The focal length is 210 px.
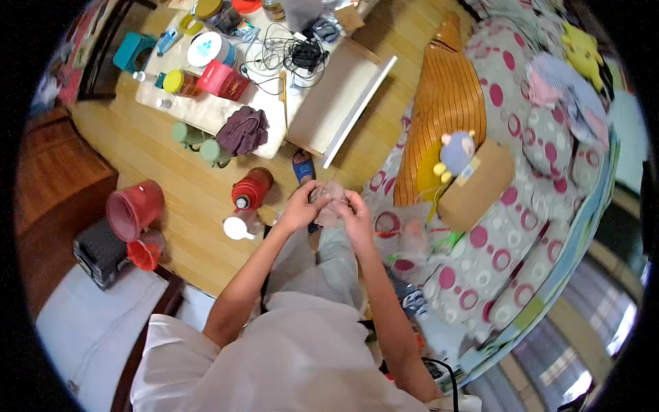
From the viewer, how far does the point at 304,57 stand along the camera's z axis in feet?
1.713

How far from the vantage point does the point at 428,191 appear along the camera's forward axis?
820 mm

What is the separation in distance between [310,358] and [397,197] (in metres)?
0.736

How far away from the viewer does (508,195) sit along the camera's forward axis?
75.7 cm

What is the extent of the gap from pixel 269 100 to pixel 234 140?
0.171 m

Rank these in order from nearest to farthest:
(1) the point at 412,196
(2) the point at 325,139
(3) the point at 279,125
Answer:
(3) the point at 279,125, (1) the point at 412,196, (2) the point at 325,139

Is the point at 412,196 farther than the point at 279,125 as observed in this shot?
Yes

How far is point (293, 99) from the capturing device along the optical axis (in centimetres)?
58.7

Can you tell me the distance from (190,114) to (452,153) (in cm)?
98.1

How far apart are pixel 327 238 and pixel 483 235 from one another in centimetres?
77.3

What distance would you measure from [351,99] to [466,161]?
0.585 metres

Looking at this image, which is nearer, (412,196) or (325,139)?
(412,196)

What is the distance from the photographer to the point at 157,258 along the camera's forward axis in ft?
3.638

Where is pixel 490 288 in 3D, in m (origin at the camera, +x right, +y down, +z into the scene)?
(0.767, 0.391, 0.778)

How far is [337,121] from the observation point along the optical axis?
92.8 centimetres

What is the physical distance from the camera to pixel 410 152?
84.4cm

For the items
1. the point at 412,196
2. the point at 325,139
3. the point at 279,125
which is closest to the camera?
the point at 279,125

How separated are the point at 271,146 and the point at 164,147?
0.990m

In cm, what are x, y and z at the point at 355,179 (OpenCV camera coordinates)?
(11.9, -16.7, 120.7)

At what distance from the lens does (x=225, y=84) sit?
40.9 centimetres

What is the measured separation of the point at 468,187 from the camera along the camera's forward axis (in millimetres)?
780

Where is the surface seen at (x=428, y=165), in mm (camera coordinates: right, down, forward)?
(379, -175, 783)
